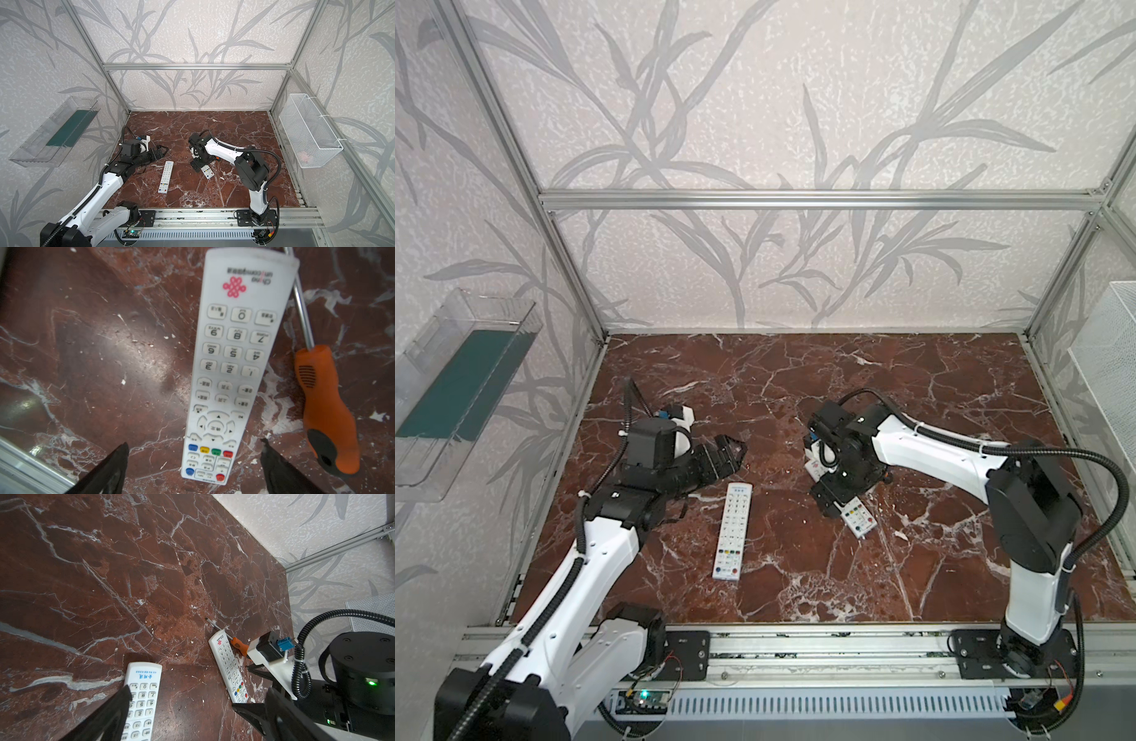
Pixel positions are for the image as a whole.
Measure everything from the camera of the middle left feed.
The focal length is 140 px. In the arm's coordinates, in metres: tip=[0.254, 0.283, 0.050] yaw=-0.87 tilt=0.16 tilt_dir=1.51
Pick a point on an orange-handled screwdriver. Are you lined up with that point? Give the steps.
Orange-handled screwdriver: at (324, 407)
Where the gripper would land: (194, 424)
Offset right in the image ≈ 0.092 m
Offset up in the image ≈ 0.024 m
Image right, in the arm's axes = (cos(yaw), sin(yaw)) = (cos(-0.87), sin(-0.87)) = (0.645, -0.764)
Image up, in the arm's axes = (-sin(yaw), cos(yaw)) = (0.764, 0.645)
Move = offset right * image right + offset up * image up = 0.092 * (0.645, -0.764) + 0.024 * (0.764, 0.645) = (0.078, -0.055) m
Target = tip + move = (0.254, 0.283) + (0.078, -0.055) = (0.332, 0.228) m
Length of the move = sqrt(0.078^2 + (-0.055)^2) = 0.095 m
Lined up (within 0.02 m)? 0.095 >= 0.02, so no
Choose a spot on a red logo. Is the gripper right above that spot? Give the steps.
Red logo: at (234, 287)
Where the gripper would land: (194, 424)
Offset right in the image ≈ 0.024 m
Offset up in the image ≈ 0.095 m
Image right, in the arm's axes = (cos(yaw), sin(yaw)) = (cos(-0.87), sin(-0.87)) = (0.645, -0.764)
Image up, in the arm's axes = (-sin(yaw), cos(yaw)) = (0.764, 0.645)
Move = offset right * image right + offset up * image up = 0.024 * (0.645, -0.764) + 0.095 * (0.764, 0.645) = (0.088, 0.043) m
Target = tip + move = (0.254, 0.283) + (0.088, 0.043) = (0.342, 0.326) m
Length of the move = sqrt(0.088^2 + 0.043^2) = 0.098 m
Lined up (within 0.02 m)? 0.098 >= 0.02, so no
